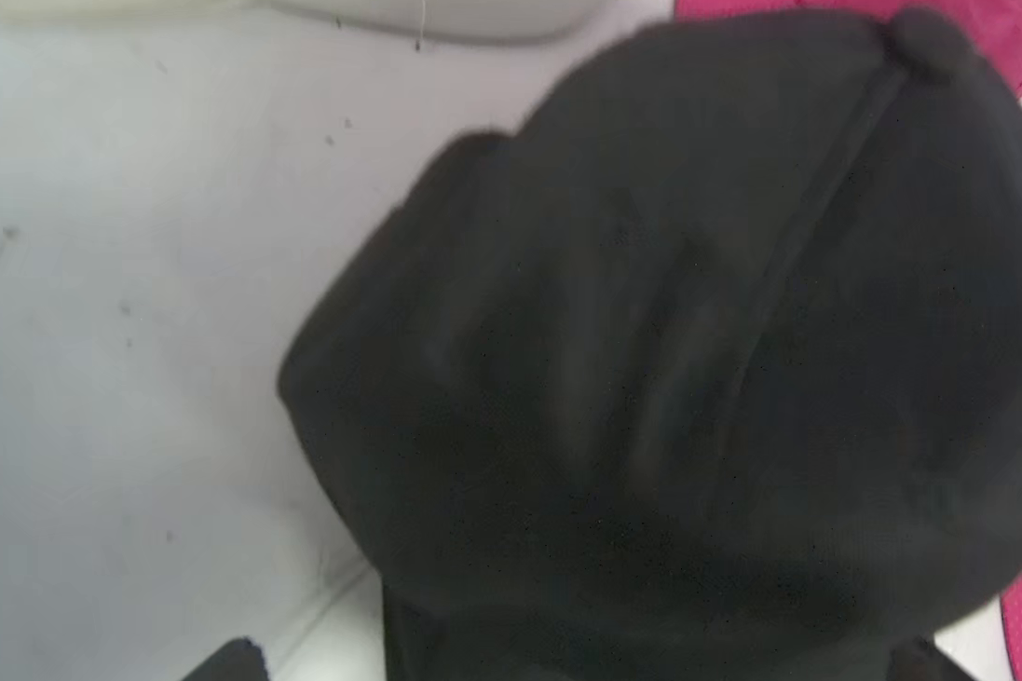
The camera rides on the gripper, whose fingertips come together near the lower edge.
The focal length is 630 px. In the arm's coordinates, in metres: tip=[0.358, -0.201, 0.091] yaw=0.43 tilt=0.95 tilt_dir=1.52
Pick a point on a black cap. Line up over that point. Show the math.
Black cap: at (813, 222)
Where the gripper would land: (430, 632)
Error right in the picture ≈ 0.019 m
Error up in the picture ≈ 0.062 m
Picture right, in the arm's axes = (cos(yaw), sin(yaw)) = (cos(0.43), sin(0.43)) = (0.909, 0.417)
Picture up, in the arm's axes = (-sin(yaw), cos(yaw)) = (-0.417, 0.909)
Move = error right · picture right + error up · picture up = 0.019 · (0.909, 0.417) + 0.062 · (-0.417, 0.909) = (-0.009, 0.064) m
Goal = tip + move = (0.358, -0.201) + (-0.009, 0.064) = (0.349, -0.137) m
Distance to move = √((-0.009)² + 0.064²) = 0.065 m
Lined up before the move (within 0.02 m)? 0.065 ≥ 0.02, so no
